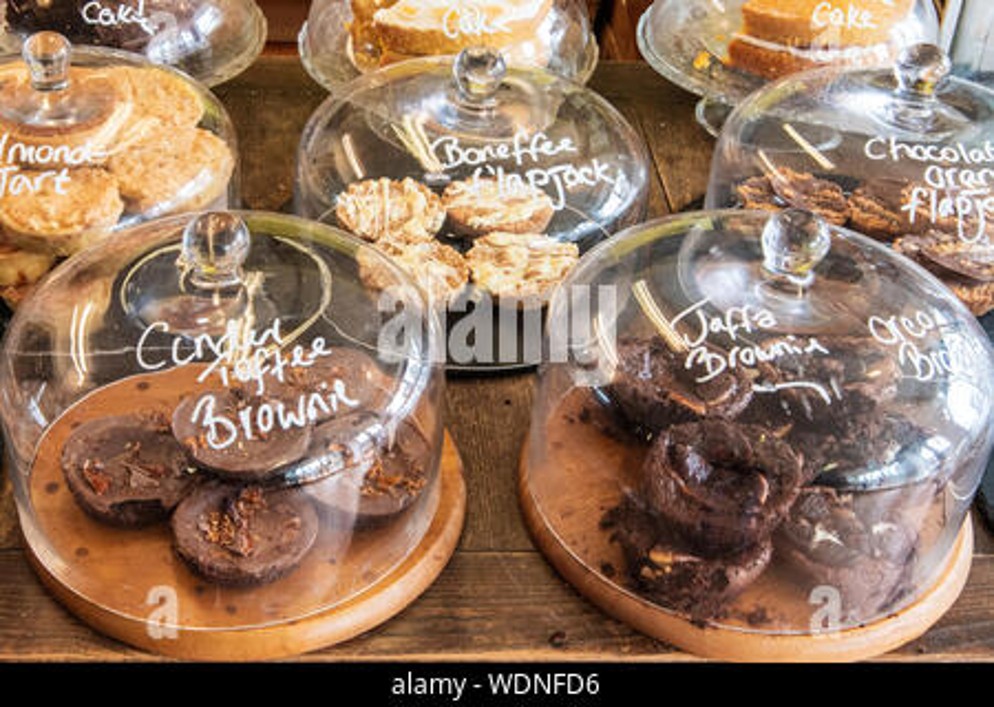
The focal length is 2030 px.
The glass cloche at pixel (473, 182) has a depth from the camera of 1.42 m.
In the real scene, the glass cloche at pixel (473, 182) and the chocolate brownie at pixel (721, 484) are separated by 0.35 m, point to point.
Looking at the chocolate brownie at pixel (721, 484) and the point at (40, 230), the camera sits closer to the chocolate brownie at pixel (721, 484).
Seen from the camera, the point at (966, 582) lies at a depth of 1.24 m.
